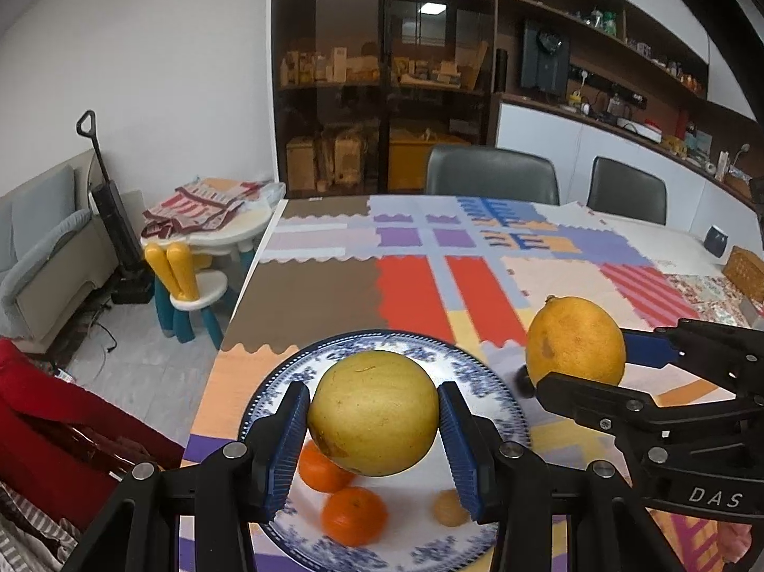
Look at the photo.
Prompt: I'm wondering whether the yellow fruit @ x=374, y=405 is less wide than 74 mm.
Response: yes

